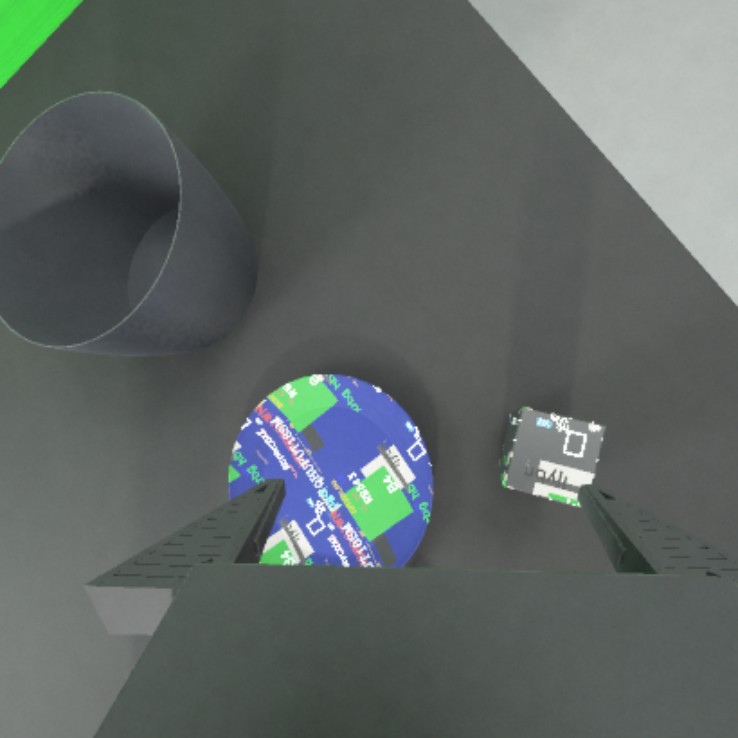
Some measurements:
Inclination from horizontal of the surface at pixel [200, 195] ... 87°
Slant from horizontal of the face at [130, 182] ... 79°
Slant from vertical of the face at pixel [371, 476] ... 90°
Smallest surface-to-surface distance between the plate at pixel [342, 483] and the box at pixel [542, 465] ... 47 mm
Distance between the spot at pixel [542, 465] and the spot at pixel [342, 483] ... 166 mm
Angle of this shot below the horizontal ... 71°
